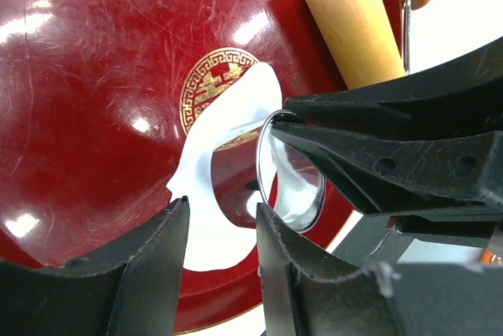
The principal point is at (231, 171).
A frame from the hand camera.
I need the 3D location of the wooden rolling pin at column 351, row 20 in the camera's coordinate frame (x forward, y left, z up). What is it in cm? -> 18.9, -7.6, 9.5
